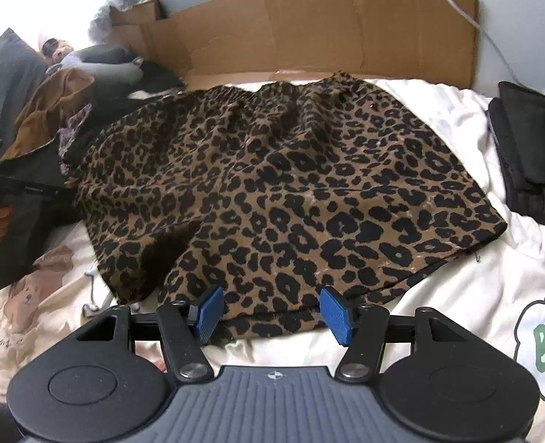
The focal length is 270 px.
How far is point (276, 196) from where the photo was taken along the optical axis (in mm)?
302

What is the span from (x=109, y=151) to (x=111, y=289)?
257mm

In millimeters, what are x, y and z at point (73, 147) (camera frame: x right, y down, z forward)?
(-409, -154, 438)

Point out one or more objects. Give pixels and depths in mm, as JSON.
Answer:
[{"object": "cardboard", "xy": [316, 32], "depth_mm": 480}]

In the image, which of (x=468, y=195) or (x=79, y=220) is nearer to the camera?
(x=468, y=195)

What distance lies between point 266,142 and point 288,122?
0.054 metres

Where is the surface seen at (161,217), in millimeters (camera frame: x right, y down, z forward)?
(-143, -5, 334)

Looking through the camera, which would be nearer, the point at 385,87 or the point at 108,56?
the point at 385,87

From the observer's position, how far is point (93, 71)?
51.2cm

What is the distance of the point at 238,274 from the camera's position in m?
0.264

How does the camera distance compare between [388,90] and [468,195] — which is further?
[388,90]

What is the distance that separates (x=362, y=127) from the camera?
36.5cm

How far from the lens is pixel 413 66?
0.430 meters

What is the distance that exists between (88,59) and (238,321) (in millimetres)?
870

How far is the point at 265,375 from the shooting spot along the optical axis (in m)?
0.056

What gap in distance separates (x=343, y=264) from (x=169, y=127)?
38.9 cm

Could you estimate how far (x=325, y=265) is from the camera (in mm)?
252

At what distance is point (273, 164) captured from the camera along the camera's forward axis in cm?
32.3
